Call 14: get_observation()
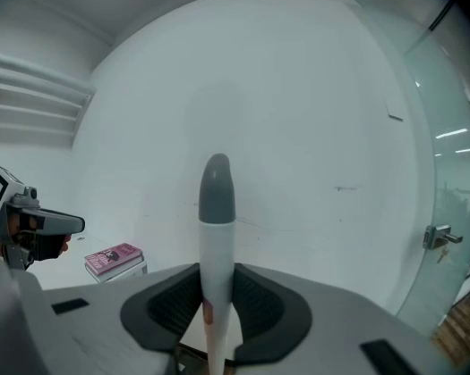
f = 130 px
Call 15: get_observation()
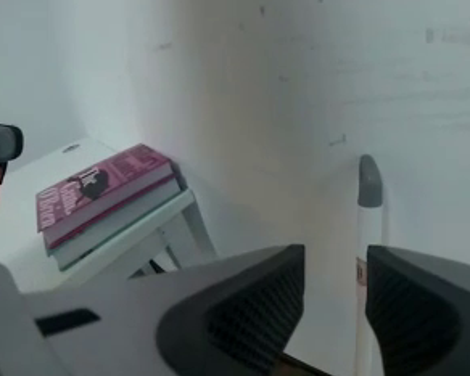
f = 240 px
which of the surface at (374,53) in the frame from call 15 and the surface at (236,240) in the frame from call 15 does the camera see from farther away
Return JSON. {"result": "surface at (236,240) in the frame from call 15"}
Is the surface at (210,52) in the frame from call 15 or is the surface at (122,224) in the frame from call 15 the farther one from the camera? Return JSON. {"result": "surface at (122,224) in the frame from call 15"}
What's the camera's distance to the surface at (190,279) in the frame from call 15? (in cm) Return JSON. {"result_cm": 8.9}
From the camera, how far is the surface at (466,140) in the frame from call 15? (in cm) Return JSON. {"result_cm": 12.2}
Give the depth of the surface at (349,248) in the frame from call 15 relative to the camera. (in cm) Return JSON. {"result_cm": 27.4}
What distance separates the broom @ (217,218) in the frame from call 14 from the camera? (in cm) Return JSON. {"result_cm": 8.0}
